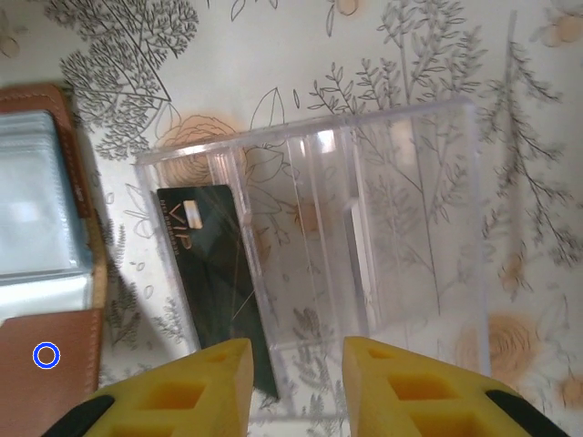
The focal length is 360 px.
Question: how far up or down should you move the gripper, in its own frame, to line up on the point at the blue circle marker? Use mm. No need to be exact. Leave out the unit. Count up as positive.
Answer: -46

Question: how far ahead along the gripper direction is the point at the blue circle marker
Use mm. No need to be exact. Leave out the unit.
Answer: 43

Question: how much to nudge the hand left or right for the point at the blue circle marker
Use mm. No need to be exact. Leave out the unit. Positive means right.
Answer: -108

